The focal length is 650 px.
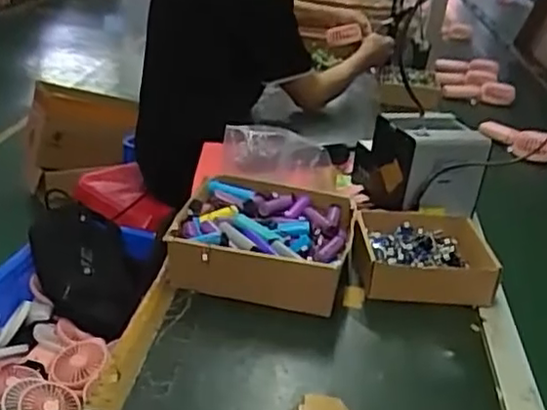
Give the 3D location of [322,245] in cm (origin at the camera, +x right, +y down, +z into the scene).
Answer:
(6.0, 5.0, 79.2)

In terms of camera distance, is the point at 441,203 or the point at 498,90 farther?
the point at 498,90

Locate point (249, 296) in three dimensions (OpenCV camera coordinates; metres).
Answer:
(-0.028, 0.107, 0.753)

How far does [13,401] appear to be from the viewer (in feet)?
2.942

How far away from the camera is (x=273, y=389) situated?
2.066 feet

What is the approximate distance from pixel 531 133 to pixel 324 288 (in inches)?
31.43

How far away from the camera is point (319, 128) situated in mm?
1326

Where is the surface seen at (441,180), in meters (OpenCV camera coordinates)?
(0.236, -0.035, 0.919)

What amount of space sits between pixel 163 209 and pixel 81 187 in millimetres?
212

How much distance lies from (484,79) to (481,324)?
3.671ft

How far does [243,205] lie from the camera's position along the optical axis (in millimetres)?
832

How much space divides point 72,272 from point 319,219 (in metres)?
0.487

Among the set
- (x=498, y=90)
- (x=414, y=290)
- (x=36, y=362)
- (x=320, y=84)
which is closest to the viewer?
(x=414, y=290)

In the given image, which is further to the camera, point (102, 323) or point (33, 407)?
point (102, 323)

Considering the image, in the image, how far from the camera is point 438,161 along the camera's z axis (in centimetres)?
90.6

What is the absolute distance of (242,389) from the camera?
62.8 cm

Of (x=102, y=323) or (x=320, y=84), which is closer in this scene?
(x=102, y=323)

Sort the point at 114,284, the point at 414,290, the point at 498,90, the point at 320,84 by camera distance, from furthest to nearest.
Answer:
1. the point at 498,90
2. the point at 320,84
3. the point at 114,284
4. the point at 414,290

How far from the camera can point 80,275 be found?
3.615 feet

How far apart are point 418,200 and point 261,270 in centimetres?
31.5

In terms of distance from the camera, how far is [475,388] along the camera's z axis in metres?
0.663

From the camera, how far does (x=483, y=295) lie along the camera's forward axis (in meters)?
0.777

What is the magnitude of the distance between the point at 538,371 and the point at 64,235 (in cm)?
88.9
